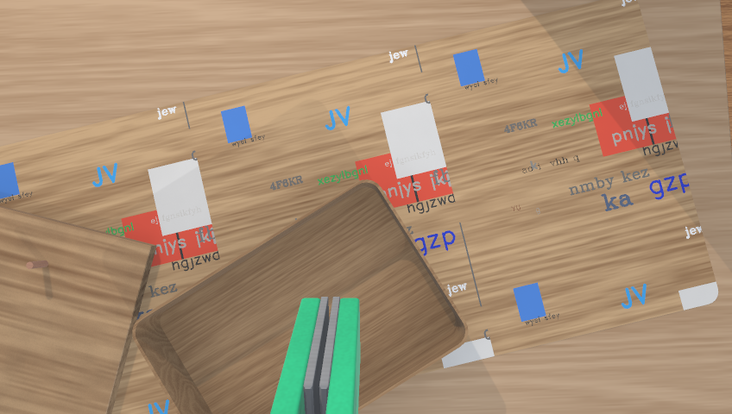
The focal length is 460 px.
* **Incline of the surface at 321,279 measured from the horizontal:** 0 degrees
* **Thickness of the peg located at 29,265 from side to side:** 5 millimetres
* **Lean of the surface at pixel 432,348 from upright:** 1 degree
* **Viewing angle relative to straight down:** 3 degrees
